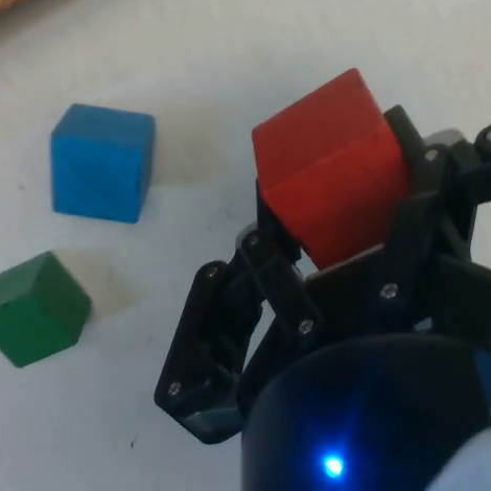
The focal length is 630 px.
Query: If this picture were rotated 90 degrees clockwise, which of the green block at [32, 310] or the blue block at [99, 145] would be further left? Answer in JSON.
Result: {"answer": "the green block"}
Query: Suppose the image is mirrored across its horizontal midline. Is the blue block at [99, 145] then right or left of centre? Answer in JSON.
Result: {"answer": "left"}
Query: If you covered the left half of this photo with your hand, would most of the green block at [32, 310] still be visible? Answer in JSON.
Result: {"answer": "no"}
